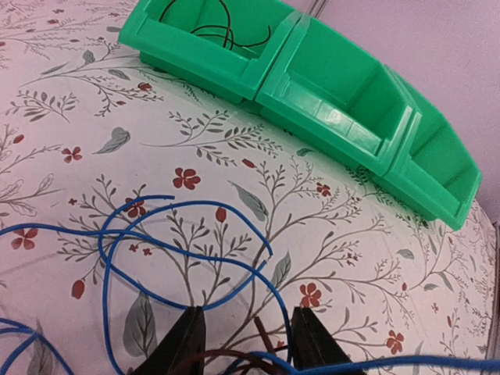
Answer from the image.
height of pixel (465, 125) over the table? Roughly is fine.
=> about 8 centimeters
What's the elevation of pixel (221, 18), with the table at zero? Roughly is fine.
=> about 3 centimeters
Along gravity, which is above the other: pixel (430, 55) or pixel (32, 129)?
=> pixel (430, 55)
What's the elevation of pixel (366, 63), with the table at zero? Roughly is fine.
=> about 7 centimeters
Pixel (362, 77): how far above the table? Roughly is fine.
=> about 5 centimeters
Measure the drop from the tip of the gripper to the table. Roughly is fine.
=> about 2 centimeters
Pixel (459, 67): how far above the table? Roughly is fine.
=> about 17 centimeters
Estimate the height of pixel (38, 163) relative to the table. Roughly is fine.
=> about 0 centimeters
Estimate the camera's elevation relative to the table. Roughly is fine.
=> about 12 centimeters
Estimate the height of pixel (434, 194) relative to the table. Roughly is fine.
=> about 4 centimeters
